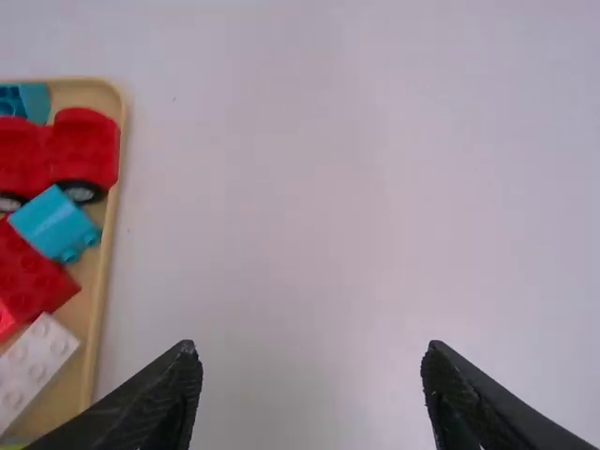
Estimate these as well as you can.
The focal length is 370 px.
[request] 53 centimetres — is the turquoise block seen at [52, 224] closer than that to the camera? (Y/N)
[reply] Y
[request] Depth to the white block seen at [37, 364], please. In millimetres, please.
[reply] I'd say 206 millimetres.
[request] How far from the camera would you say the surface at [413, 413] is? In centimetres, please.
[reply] 20.9 centimetres or so.
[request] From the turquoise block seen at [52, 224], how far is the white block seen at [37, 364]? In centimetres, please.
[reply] Best guess: 8.0 centimetres.
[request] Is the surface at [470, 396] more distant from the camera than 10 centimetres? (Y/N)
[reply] N
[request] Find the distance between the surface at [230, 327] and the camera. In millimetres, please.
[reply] About 225 millimetres from the camera.
